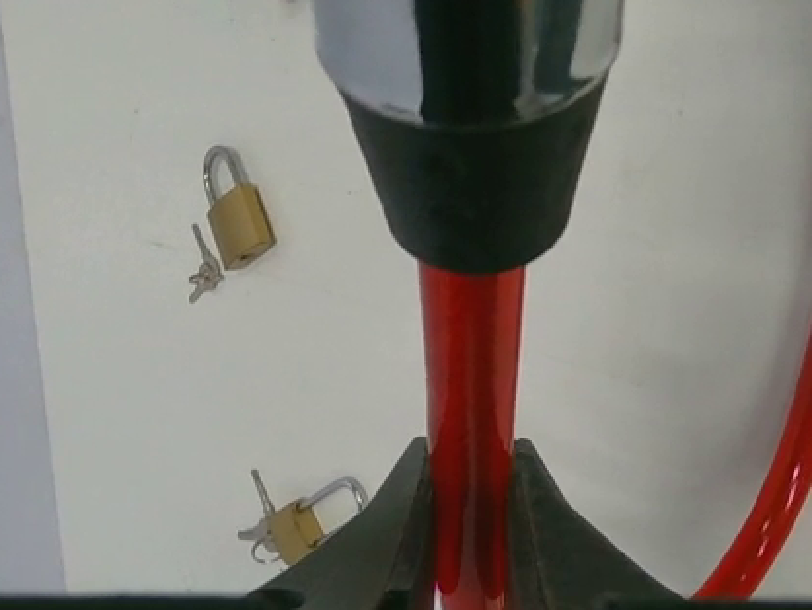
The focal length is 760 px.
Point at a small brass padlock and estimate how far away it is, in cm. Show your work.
Pixel: (240, 225)
Endpoints: (215, 146), (251, 259)
Size in pixels = √((251 − 215)² + (259 − 146)²) = 119 px
True size ≈ 6.1 cm
Depth = focal length × true size ÷ size in pixels = 760 × 6.1 ÷ 119 = 39.0 cm
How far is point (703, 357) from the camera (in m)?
0.242
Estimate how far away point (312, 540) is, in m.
0.386
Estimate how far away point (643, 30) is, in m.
0.233
